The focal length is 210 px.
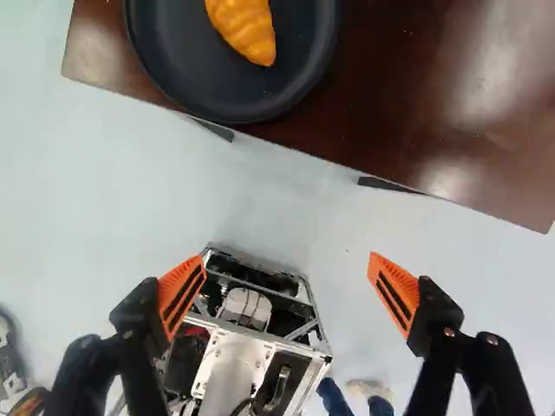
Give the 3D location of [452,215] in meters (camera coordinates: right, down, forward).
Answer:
(0.848, -0.006, 1.046)

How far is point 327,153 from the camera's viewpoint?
0.959ft

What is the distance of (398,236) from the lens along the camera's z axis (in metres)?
1.058

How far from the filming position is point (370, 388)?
1282 millimetres

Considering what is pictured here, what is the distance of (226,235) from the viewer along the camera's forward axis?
100.2cm

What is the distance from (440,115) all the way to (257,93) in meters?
0.257

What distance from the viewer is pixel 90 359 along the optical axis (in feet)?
0.307

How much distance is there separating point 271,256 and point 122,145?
834mm

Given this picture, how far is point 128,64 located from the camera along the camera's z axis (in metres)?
0.254

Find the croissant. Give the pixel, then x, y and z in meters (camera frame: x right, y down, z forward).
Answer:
(245,31), at (-0.043, -0.200, 0.220)

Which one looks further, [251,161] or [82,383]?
[251,161]

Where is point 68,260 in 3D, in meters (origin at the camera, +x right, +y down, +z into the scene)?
(-1.088, 0.219, 1.002)

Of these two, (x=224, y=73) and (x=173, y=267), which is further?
(x=173, y=267)

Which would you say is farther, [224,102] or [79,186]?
[79,186]

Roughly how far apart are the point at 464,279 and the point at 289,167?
1173 mm

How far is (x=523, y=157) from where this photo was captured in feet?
1.010

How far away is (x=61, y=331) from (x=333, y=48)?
5.767 ft

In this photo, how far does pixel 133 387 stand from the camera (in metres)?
0.082
